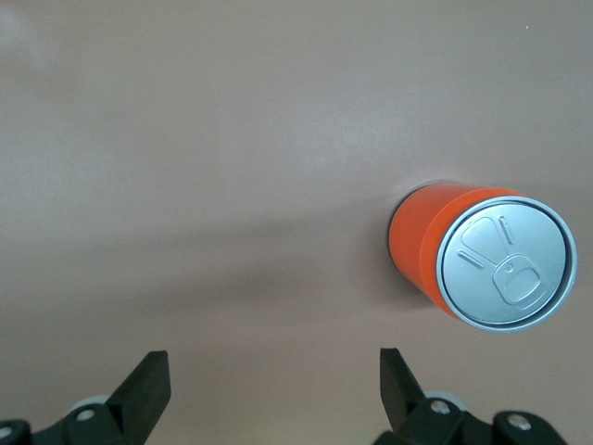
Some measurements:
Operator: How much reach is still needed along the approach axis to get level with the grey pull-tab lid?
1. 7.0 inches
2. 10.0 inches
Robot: 2
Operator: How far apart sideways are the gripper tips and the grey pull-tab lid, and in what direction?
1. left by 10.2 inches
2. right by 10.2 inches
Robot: 2
